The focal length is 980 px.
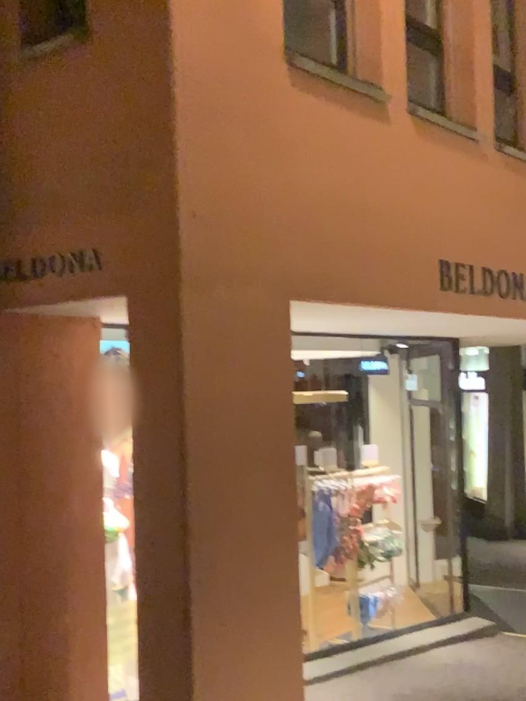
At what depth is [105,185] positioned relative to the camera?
3.80 metres

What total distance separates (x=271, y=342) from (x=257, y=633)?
122 centimetres

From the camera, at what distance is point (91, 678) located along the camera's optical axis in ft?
15.5

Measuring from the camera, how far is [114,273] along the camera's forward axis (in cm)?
377

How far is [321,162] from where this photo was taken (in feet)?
15.1

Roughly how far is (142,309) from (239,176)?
0.78 meters

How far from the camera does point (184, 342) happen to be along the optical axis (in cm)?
378

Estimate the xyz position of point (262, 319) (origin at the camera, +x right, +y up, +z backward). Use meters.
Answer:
(0.00, 0.13, -4.20)

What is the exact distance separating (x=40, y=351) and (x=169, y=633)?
1664 millimetres

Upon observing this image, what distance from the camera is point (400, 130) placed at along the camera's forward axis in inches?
198

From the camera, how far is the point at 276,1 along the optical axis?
4.38 m

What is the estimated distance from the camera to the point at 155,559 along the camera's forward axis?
12.1ft

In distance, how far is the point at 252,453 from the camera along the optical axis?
13.4ft

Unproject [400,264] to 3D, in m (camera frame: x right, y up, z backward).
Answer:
(0.68, 0.43, -4.88)

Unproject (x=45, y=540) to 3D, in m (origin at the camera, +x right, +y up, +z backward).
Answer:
(-1.04, -0.91, -4.67)
